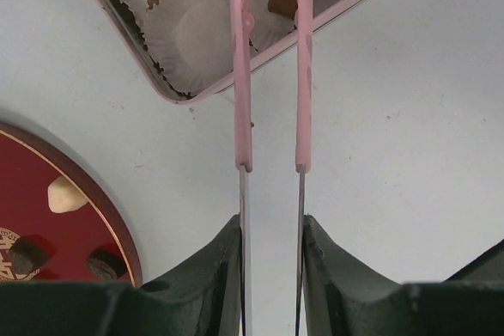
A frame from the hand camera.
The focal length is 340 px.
Is the target, the red plate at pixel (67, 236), left or right of where the fingers are? Answer: left
Sideways distance, fingertips to the brown chocolate at pixel (283, 1)? Use mm. Answer: right by 6 mm
How far is the brown chocolate at pixel (283, 1) beyond where the jaws currently end, along the gripper axis? Use mm. Answer: 129 mm
How far is the red plate beyond where the jaws currently end, along the gripper axis? Use mm. Answer: 77 mm
